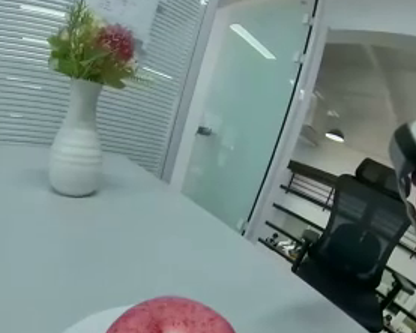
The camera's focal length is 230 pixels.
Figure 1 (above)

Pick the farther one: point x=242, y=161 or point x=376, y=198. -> I think point x=242, y=161.
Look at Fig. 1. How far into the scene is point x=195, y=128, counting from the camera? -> 2.39m from the camera.
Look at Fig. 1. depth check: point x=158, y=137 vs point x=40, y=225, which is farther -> Point x=158, y=137 is more distant.
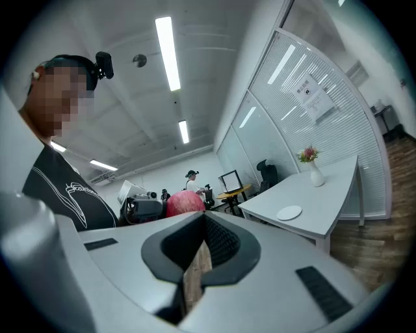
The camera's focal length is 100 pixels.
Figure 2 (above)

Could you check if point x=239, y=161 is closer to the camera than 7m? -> yes
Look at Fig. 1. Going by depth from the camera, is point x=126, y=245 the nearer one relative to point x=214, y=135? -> yes
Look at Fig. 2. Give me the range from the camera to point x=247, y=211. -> Estimated at 0.91m.
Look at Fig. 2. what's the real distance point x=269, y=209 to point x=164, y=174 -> Around 4.96m, point to point.
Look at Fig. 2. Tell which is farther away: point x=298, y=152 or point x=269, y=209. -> It's point x=298, y=152.
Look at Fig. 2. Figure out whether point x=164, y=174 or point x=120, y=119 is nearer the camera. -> The closer one is point x=120, y=119.
